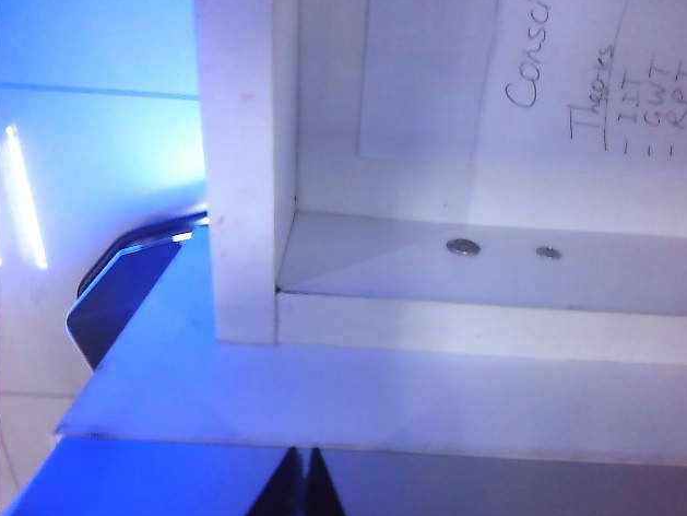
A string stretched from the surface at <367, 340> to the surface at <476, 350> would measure 4.2 cm.
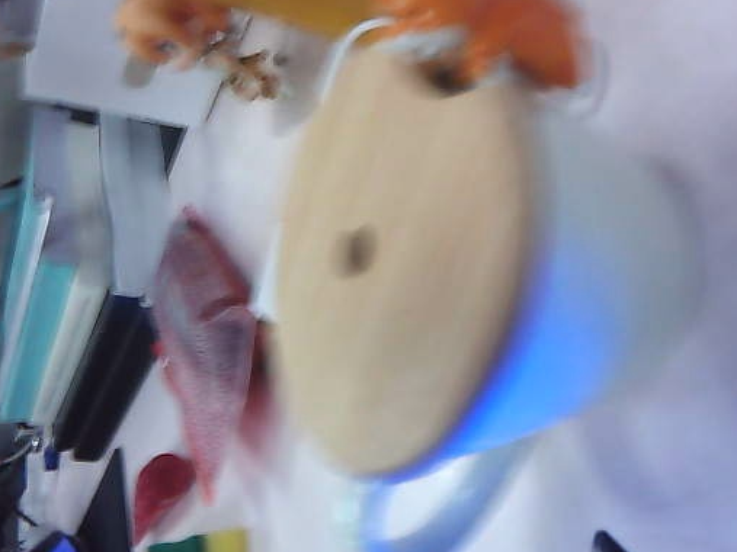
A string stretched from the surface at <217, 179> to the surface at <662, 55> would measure 35.6 cm.
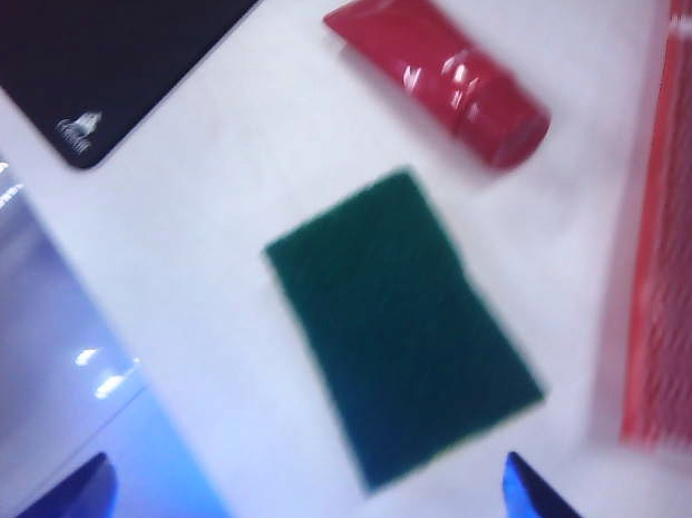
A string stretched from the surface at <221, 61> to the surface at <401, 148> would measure 12.0 cm.
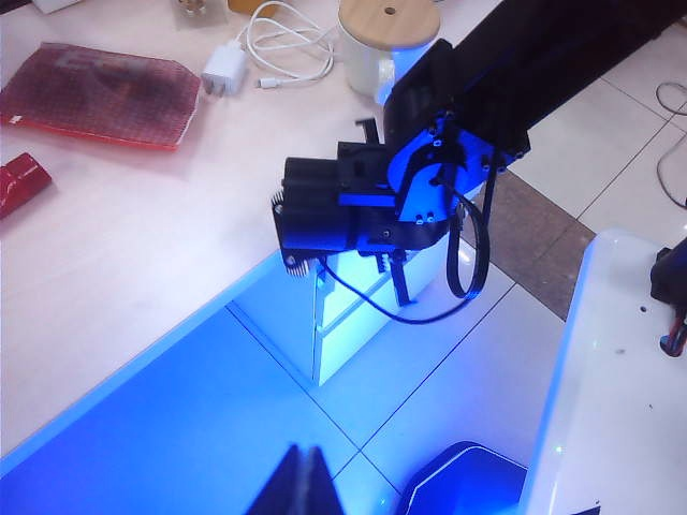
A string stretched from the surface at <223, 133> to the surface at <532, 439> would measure 103.7 cm.
